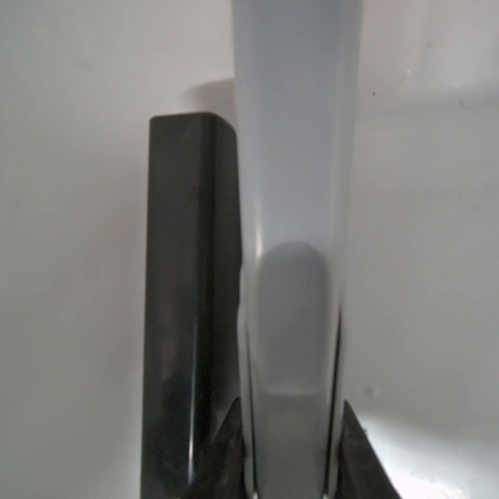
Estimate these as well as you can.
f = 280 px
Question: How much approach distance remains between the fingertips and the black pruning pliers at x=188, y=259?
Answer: Roughly 16 mm.

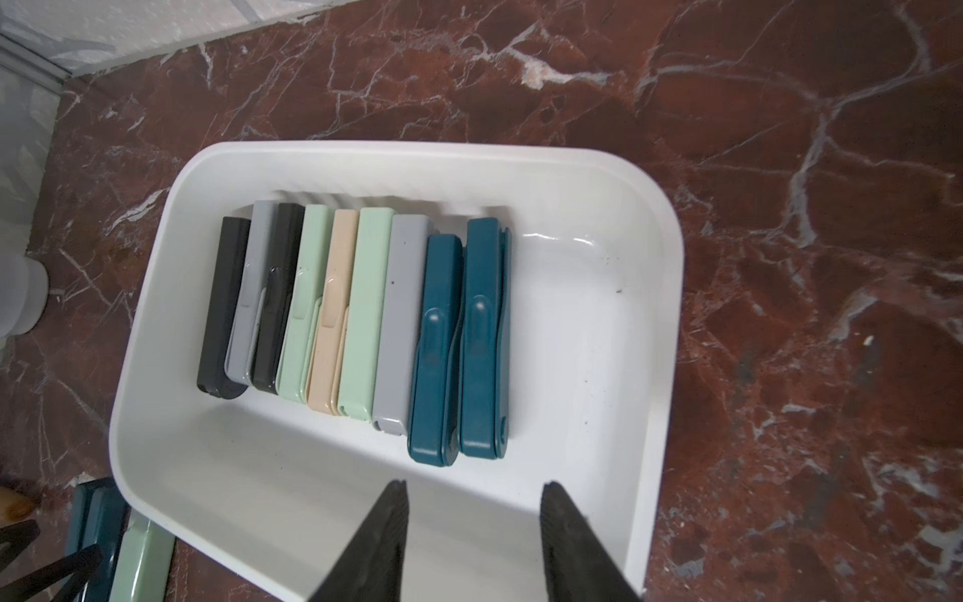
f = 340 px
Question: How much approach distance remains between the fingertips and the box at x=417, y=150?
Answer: Roughly 151 mm.

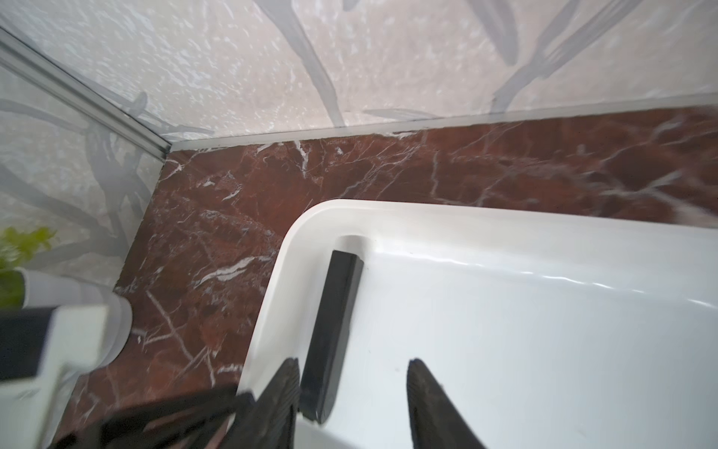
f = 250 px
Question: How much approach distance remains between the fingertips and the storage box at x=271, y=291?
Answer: Roughly 113 mm.

